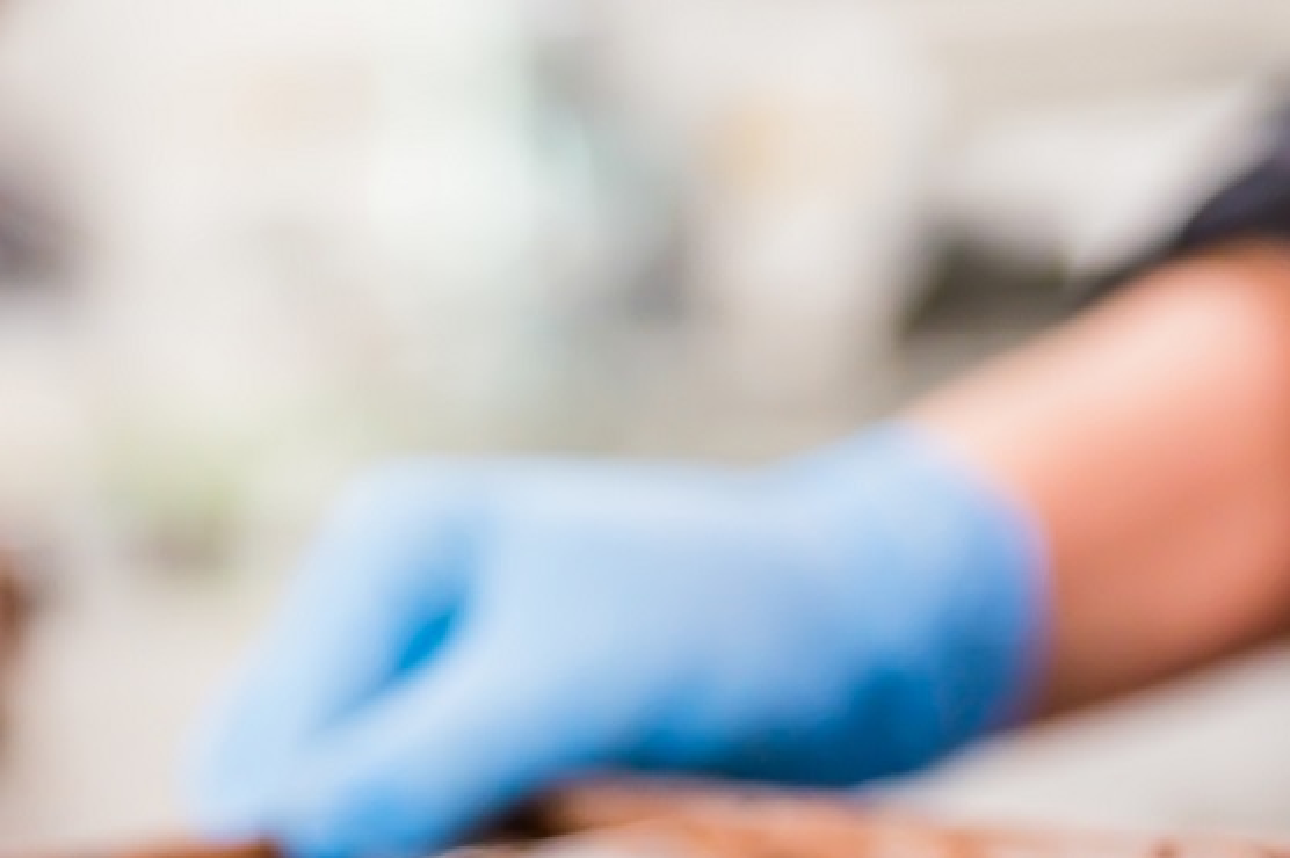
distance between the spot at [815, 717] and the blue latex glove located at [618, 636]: 5.4 cm
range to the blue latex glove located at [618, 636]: 81.0 cm
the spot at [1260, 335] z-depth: 88.0 cm
